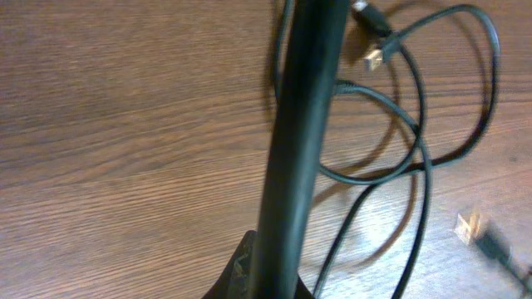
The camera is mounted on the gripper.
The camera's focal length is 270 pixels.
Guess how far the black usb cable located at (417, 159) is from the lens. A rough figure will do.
It's roughly 234 mm from the lens.
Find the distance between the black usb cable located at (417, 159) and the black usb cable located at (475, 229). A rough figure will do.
The distance is about 96 mm.
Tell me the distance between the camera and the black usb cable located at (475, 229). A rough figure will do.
Maybe 253 mm.
